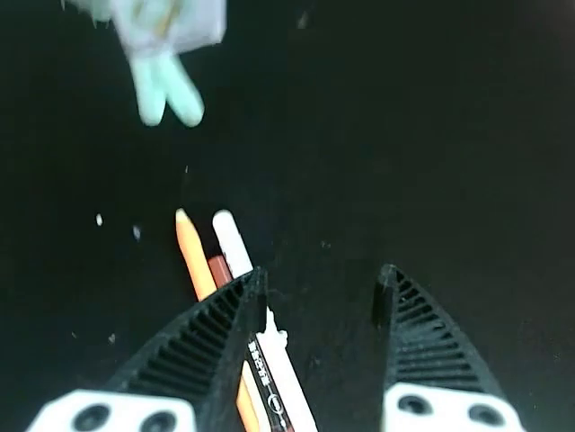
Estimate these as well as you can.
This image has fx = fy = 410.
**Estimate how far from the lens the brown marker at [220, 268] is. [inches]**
10 inches

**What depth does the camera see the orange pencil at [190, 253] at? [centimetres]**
23 centimetres

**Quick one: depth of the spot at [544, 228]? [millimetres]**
306 millimetres

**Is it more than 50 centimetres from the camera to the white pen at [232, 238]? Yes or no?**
no

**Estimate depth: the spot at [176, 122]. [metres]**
0.25 metres

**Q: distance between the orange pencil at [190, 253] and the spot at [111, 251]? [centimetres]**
5 centimetres

